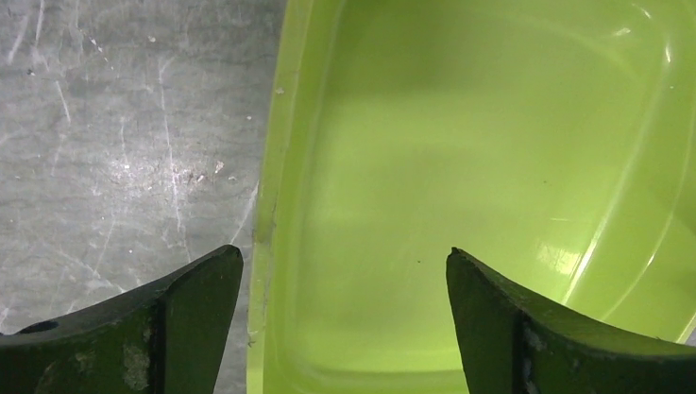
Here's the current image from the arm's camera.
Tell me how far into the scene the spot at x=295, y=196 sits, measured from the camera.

It's roughly 25.3 centimeters from the lens.

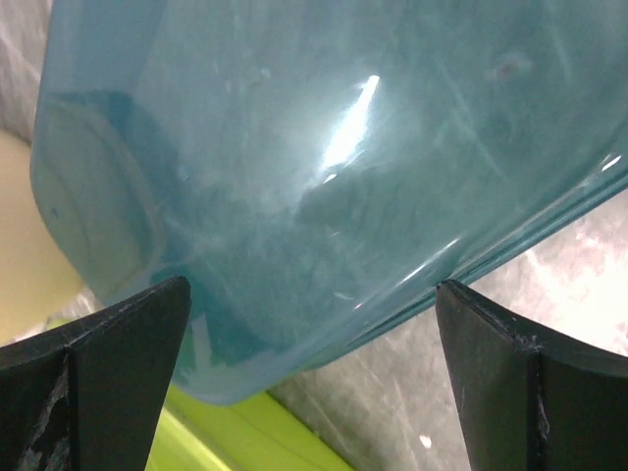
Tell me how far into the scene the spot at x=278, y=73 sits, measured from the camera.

It's roughly 23.9 centimeters from the lens.

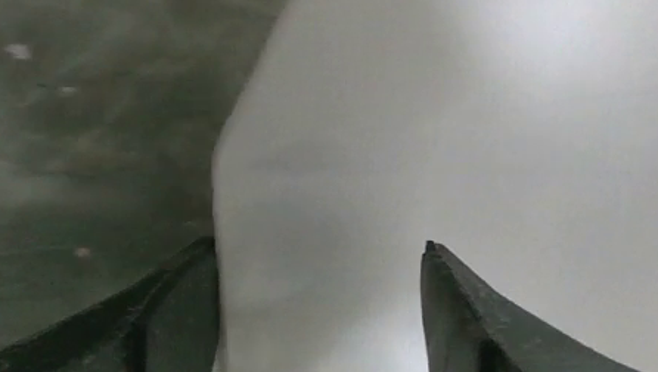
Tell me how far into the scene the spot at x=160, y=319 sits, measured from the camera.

It's roughly 10.1 centimeters from the lens.

